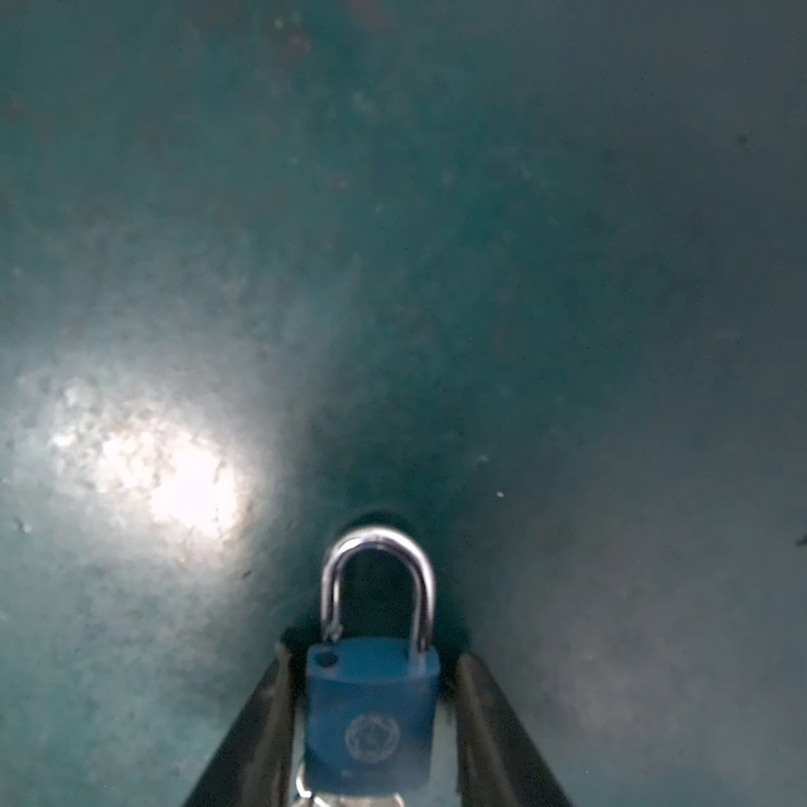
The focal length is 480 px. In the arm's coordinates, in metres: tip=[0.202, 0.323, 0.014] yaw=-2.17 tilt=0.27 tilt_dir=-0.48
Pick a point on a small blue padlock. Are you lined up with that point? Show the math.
Small blue padlock: pixel (370, 718)
Spot straight below the gripper: (371, 684)
Gap right in the image ~ 0.000 m
Gap up in the image ~ 0.001 m
Image right, in the arm's axes = (cos(yaw), sin(yaw)) = (cos(-2.17), sin(-2.17)) = (-0.564, -0.826)
Image up, in the arm's axes = (-sin(yaw), cos(yaw)) = (0.826, -0.564)
Move = gap right * image right + gap up * image up = 0.000 * (-0.564, -0.826) + 0.001 * (0.826, -0.564) = (0.001, -0.001) m
New position = tip + move = (0.202, 0.323) + (0.001, -0.001) = (0.203, 0.322) m
Distance to move = sqrt(0.001**2 + (-0.001)**2) = 0.001 m
Lined up (within 0.02 m)? 0.001 < 0.02, so yes
